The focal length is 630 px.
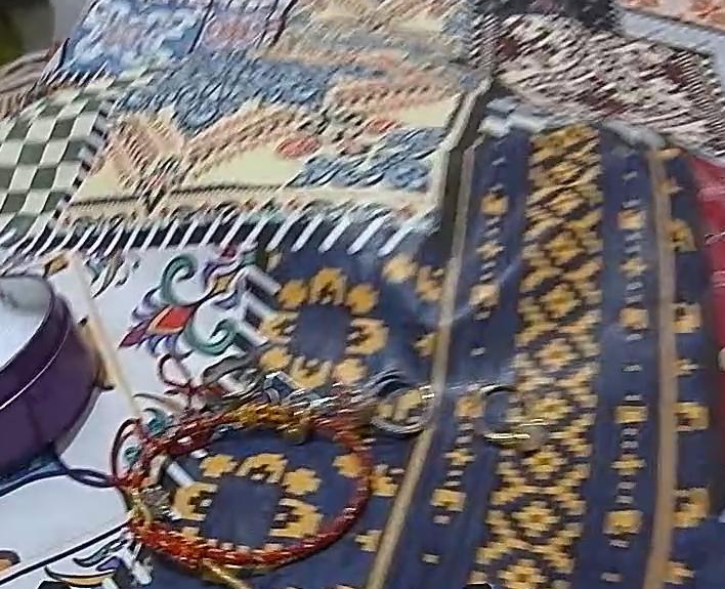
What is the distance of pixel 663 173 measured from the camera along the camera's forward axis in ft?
0.690

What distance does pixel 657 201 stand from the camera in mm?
205

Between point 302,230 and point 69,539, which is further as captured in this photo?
point 302,230

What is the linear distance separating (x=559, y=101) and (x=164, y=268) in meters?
0.331

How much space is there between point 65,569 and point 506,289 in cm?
15.8

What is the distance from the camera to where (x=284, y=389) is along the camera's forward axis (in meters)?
0.195

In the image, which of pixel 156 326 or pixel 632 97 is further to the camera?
pixel 632 97

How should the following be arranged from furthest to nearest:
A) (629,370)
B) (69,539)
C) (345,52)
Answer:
(345,52)
(629,370)
(69,539)

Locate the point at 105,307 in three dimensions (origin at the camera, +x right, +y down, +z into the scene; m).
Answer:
(-0.097, 0.003, 0.228)

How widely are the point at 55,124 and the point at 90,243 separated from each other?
0.092 metres

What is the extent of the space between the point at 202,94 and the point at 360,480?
0.205 metres

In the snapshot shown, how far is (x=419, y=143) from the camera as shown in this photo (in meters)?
0.239

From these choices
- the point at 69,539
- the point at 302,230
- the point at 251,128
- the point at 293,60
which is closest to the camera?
the point at 69,539

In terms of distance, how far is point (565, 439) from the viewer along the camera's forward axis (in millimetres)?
169

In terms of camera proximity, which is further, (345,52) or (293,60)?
(345,52)

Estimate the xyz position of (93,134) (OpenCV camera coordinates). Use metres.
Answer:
(-0.129, -0.085, 0.291)

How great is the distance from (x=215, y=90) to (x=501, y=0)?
14.69 inches

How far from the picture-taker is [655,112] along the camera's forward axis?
437 mm

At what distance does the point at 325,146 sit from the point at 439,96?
6.9cm

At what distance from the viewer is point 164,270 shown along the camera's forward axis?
23.7 centimetres

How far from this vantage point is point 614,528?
0.457 ft

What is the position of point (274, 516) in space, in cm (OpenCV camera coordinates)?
(-2.2, 5.7, 15.5)

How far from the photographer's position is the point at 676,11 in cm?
53.0
